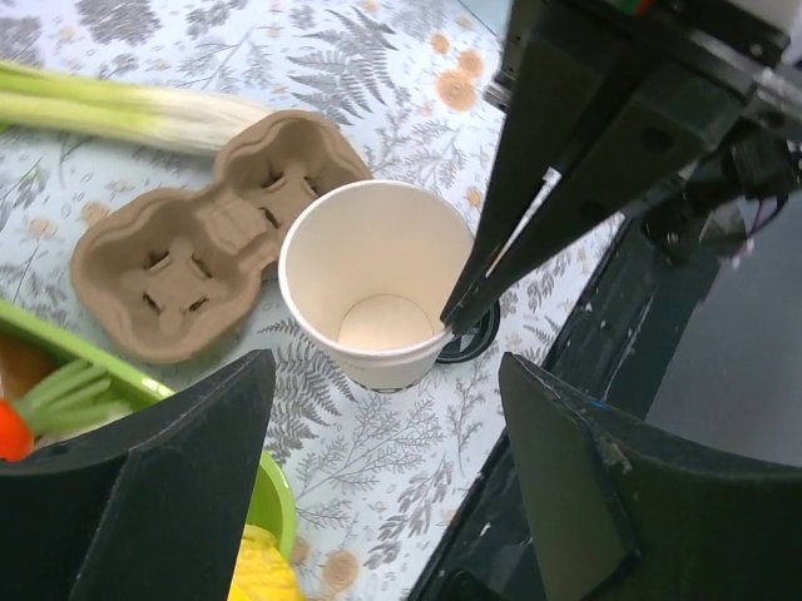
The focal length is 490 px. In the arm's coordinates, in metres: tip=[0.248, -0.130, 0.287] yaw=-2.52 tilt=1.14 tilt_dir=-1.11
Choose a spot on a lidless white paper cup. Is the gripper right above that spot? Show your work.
Lidless white paper cup: pixel (371, 259)
Going straight down, the gripper lands at: (280, 399)
Offset right in the image ≈ 0.022 m
Offset up in the image ≈ 0.065 m
Image right, in the arm's axes = (cos(yaw), sin(yaw)) = (cos(-2.52), sin(-2.52)) = (-0.813, -0.582)
Image up, in the arm's axes = (-sin(yaw), cos(yaw)) = (0.582, -0.813)
Move = offset right × image right + offset up × image up = 0.022 × (-0.813, -0.582) + 0.065 × (0.582, -0.813) = (0.020, -0.066) m
Goal = tip + move = (0.248, -0.130) + (0.020, -0.066) = (0.268, -0.196) m
Distance to move = √(0.020² + (-0.066)²) = 0.069 m
Lined up (within 0.02 m)? 0.069 ≥ 0.02, so no
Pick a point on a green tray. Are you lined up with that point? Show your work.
Green tray: pixel (271, 512)
Going straight down, the gripper lands at: (280, 399)
Offset right in the image ≈ -0.009 m
Offset up in the image ≈ -0.076 m
Image right, in the arm's axes = (cos(yaw), sin(yaw)) = (cos(-2.52), sin(-2.52)) = (-0.813, -0.582)
Image up, in the arm's axes = (-sin(yaw), cos(yaw)) = (0.582, -0.813)
Move = offset right × image right + offset up × image up = -0.009 × (-0.813, -0.582) + (-0.076) × (0.582, -0.813) = (-0.037, 0.067) m
Goal = tip + move = (0.248, -0.130) + (-0.037, 0.067) = (0.211, -0.063) m
Distance to move = √((-0.037)² + 0.067²) = 0.077 m
Lined up (within 0.02 m)? 0.077 ≥ 0.02, so no
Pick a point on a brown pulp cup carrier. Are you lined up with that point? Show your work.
Brown pulp cup carrier: pixel (168, 269)
Going straight down, the gripper lands at: (280, 399)
Offset right in the image ≈ -0.090 m
Offset up in the image ≈ 0.090 m
Image right, in the arm's axes = (cos(yaw), sin(yaw)) = (cos(-2.52), sin(-2.52)) = (-0.813, -0.582)
Image up, in the arm's axes = (-sin(yaw), cos(yaw)) = (0.582, -0.813)
Move = offset right × image right + offset up × image up = -0.090 × (-0.813, -0.582) + 0.090 × (0.582, -0.813) = (0.126, -0.021) m
Goal = tip + move = (0.248, -0.130) + (0.126, -0.021) = (0.374, -0.151) m
Distance to move = √(0.126² + (-0.021)²) = 0.128 m
Lined up (within 0.02 m)? 0.128 ≥ 0.02, so no
